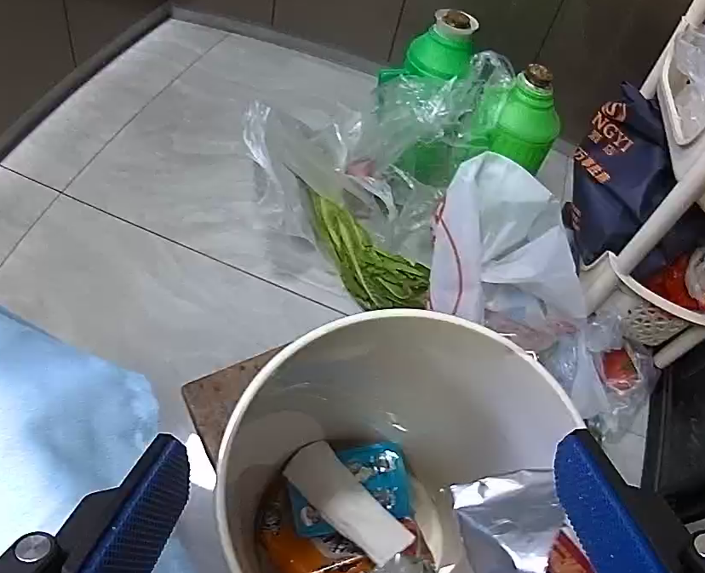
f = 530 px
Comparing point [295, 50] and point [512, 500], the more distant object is point [295, 50].
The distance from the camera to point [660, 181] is 25.5in.
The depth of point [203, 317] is 30.7in.
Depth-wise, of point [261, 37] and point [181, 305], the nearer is point [181, 305].
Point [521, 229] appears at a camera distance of 27.7in.
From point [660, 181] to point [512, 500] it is 25.3in.
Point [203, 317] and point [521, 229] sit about 19.2in from each other.
